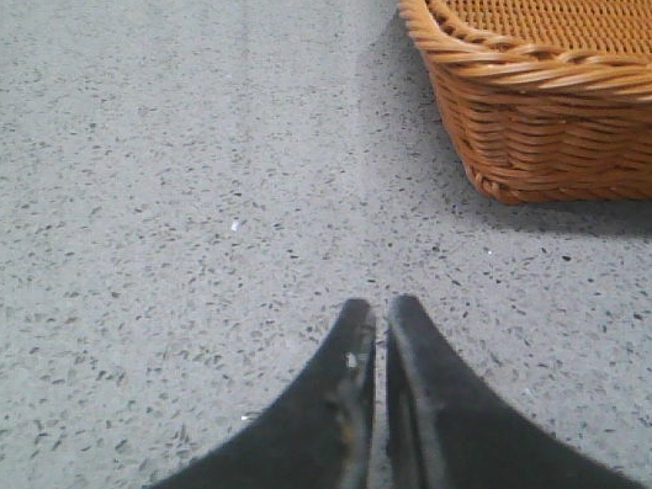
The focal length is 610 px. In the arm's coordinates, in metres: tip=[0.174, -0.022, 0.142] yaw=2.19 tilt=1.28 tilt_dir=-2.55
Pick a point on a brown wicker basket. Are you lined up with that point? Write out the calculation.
Brown wicker basket: at (602, 111)
Going straight down, the gripper lands at: (356, 472)
Gap right in the image ≈ 0.066 m
Gap up in the image ≈ 0.088 m
Image right, in the arm's axes = (cos(yaw), sin(yaw)) = (cos(2.19), sin(2.19)) = (-0.580, 0.814)
Image up, in the arm's axes = (-sin(yaw), cos(yaw)) = (-0.814, -0.580)
Move = gap right * image right + gap up * image up = 0.066 * (-0.580, 0.814) + 0.088 * (-0.814, -0.580) = (-0.110, 0.003) m
New position = tip + move = (0.174, -0.022) + (-0.110, 0.003) = (0.064, -0.019) m
Distance to move = sqrt((-0.110)^2 + 0.003^2) = 0.110 m
Lined up (within 0.02 m)? 0.110 >= 0.02, so no
